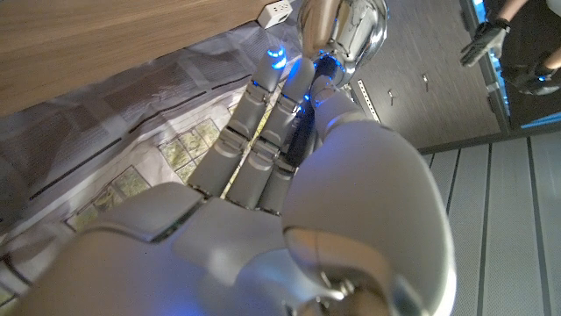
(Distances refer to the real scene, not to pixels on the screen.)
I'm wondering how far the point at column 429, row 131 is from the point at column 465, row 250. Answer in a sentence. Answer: Measured point to point, the point at column 465, row 250 and the point at column 429, row 131 are 106.5 centimeters apart.
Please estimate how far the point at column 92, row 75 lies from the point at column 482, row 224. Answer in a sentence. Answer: A string stretched from the point at column 92, row 75 to the point at column 482, row 224 would measure 188.2 centimeters.
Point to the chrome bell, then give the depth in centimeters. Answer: column 344, row 25, 13.9 centimeters
